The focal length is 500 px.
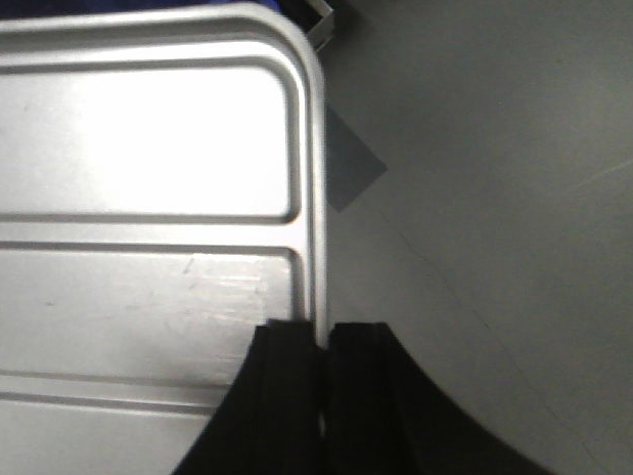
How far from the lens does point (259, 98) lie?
3.50 inches

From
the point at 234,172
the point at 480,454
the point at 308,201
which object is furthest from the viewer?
the point at 234,172

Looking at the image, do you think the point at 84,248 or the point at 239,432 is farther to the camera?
the point at 84,248

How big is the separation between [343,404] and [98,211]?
0.084 m

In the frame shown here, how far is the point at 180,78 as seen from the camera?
3.65 inches

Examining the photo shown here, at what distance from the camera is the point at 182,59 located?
0.343ft

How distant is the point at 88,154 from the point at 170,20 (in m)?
0.043

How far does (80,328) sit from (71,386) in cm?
1.9

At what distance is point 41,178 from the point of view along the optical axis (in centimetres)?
13.3

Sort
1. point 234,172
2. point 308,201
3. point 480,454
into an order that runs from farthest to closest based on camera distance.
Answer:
point 234,172 → point 308,201 → point 480,454

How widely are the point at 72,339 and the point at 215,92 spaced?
0.063 m

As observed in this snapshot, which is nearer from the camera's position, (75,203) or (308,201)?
(308,201)

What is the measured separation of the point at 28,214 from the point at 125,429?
6.1cm

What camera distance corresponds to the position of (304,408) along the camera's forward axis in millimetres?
84

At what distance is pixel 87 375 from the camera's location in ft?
0.375

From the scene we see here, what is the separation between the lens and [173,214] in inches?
5.32

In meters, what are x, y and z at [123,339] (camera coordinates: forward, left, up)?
(0.108, 0.041, -0.021)

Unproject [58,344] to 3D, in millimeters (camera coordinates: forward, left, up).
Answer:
(113, 57, -24)

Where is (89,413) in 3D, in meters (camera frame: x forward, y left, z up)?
(0.121, 0.053, -0.041)

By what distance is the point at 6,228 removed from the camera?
0.422ft

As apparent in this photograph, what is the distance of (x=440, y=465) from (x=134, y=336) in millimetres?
68

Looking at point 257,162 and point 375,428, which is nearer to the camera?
point 375,428

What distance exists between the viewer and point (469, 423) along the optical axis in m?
0.076
